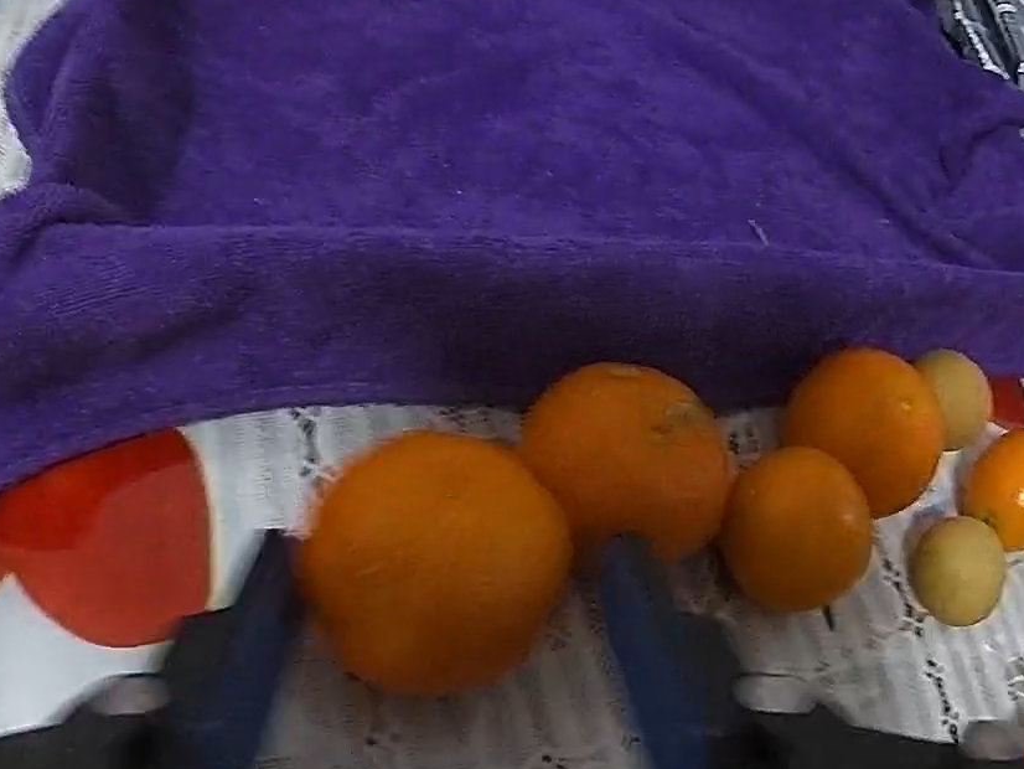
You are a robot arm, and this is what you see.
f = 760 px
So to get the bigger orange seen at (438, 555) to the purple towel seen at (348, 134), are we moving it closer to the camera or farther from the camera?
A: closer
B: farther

B

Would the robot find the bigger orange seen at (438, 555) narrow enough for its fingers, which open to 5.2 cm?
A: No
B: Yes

B

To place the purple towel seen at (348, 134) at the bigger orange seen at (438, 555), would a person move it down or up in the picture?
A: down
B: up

A

